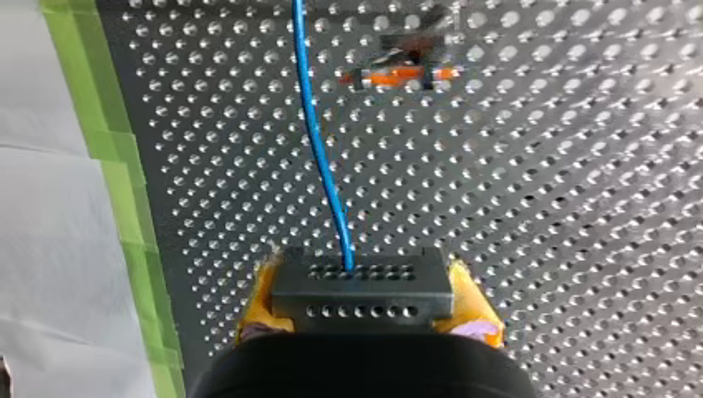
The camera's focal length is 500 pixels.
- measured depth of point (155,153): 0.417m
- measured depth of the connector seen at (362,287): 0.114m
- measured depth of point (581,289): 0.373m
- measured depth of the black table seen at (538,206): 0.352m
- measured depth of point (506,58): 0.315m
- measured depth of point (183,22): 0.358m
